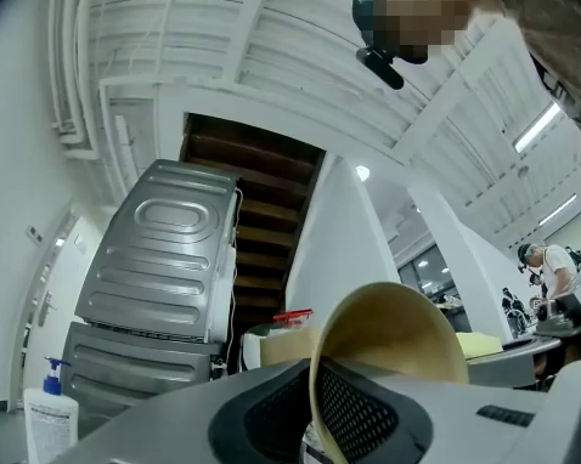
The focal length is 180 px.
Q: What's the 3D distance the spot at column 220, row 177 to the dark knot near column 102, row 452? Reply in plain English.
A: I don't see the dark knot anywhere in the frame.
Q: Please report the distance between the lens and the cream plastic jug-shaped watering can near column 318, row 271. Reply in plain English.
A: I don't see any cream plastic jug-shaped watering can in this image.
